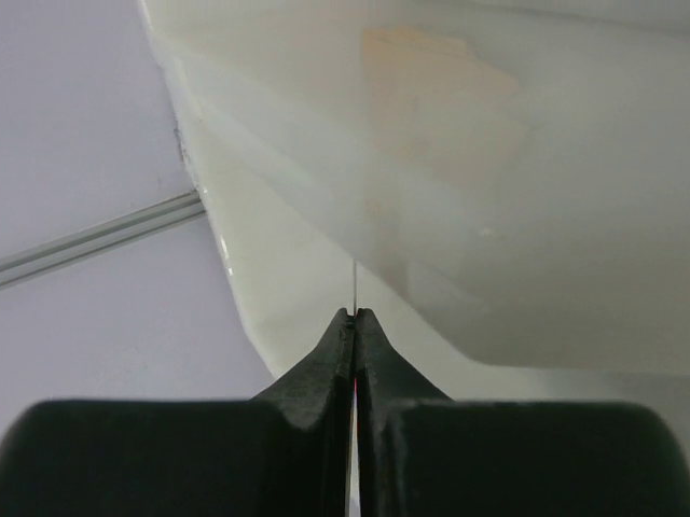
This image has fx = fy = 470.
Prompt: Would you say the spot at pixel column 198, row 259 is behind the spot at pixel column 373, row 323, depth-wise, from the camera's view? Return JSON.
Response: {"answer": true}

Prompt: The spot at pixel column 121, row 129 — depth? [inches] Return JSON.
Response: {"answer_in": 22.5}

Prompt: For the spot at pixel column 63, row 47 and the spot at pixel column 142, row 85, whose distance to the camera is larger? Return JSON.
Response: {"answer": "spot at pixel column 142, row 85"}

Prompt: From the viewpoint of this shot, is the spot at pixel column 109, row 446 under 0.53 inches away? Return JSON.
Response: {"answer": false}

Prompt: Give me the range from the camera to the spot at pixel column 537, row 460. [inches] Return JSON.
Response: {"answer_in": 1.2}

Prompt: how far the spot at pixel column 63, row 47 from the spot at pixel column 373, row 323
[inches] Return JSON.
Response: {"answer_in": 19.1}

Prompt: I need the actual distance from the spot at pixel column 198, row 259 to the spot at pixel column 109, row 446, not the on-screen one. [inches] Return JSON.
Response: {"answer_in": 28.3}

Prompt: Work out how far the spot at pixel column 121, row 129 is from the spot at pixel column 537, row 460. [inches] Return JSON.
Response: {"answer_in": 25.0}

